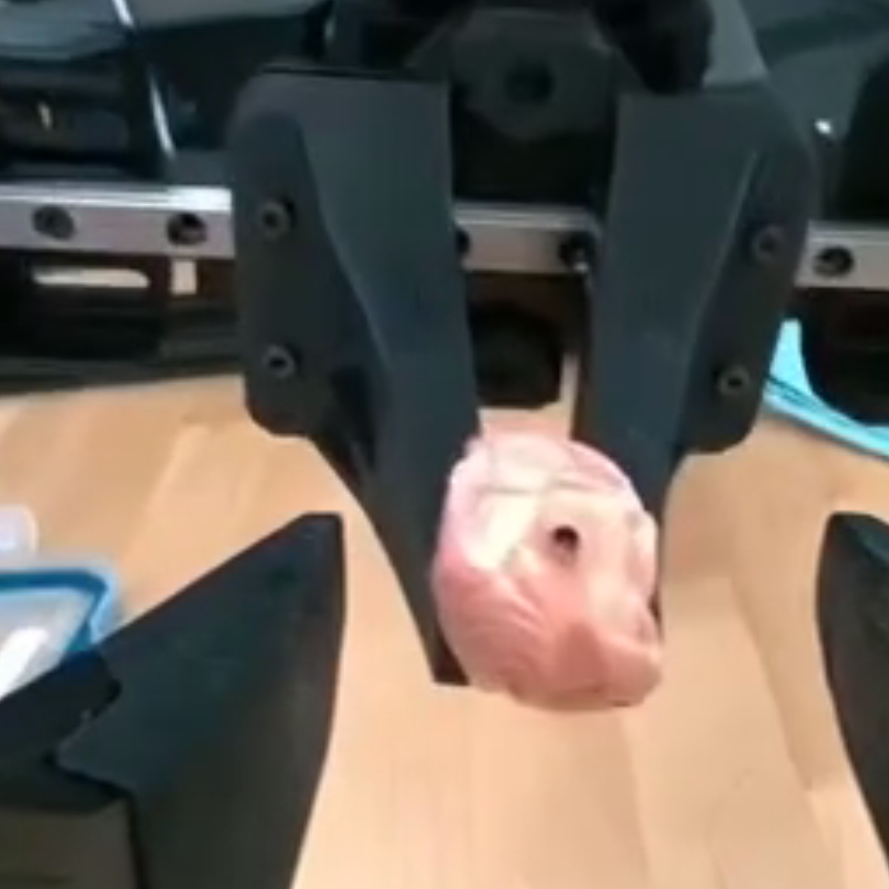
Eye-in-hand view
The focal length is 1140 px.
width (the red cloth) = 0.021 meters
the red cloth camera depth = 0.106 meters
